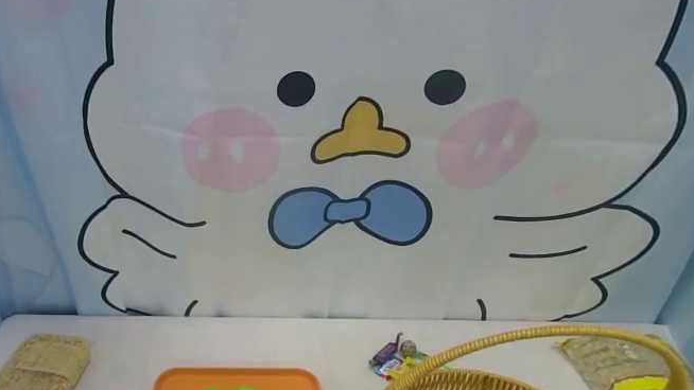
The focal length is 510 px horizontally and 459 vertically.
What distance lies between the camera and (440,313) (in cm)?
81.0

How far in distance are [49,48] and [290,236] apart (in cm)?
37.6

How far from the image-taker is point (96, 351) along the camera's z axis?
2.172 feet

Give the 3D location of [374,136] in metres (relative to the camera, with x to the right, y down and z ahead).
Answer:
(0.031, -0.076, 0.664)

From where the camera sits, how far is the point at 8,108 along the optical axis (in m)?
0.542

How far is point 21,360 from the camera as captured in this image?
0.592 metres

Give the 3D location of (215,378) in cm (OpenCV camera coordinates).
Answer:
(-17.0, 26.7, 63.4)

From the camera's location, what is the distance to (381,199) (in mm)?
712

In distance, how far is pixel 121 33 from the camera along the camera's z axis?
0.558 m

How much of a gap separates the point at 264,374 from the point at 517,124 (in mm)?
454

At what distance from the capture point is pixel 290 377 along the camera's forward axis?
2.131ft

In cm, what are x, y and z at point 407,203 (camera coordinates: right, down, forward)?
(7.6, 1.5, 70.4)

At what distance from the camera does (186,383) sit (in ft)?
2.038

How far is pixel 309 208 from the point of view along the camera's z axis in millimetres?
688
